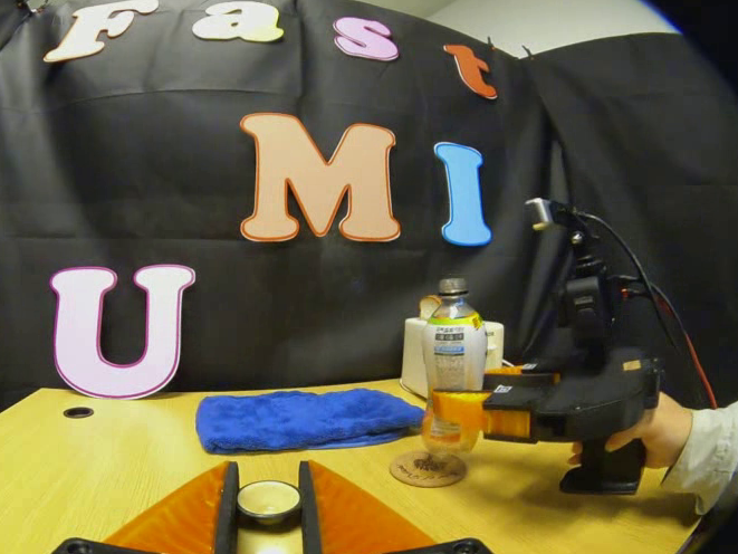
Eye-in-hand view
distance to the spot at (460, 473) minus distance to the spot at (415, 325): -37 cm
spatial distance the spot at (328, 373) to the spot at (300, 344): 10 cm
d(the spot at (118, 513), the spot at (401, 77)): 117 cm
